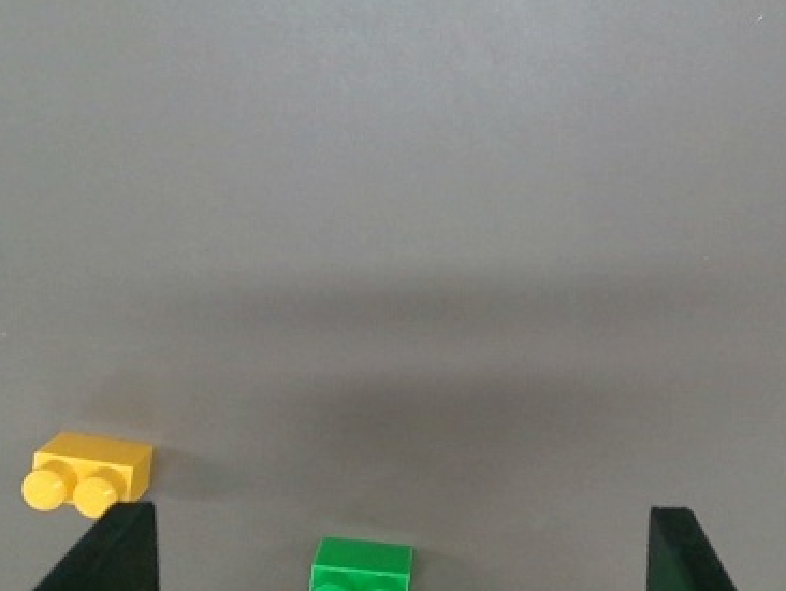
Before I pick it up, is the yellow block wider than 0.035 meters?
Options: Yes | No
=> Yes
